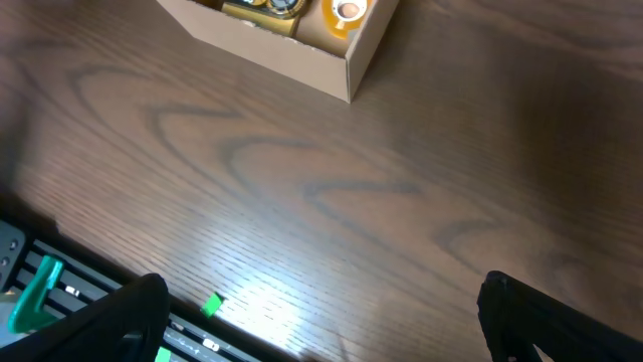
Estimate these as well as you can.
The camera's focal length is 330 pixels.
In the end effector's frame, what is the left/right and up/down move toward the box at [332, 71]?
Move the gripper 1.0 cm to the right and 4.0 cm up.
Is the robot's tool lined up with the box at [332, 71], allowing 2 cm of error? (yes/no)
No
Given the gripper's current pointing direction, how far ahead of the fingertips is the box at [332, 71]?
It's 21.0 cm.
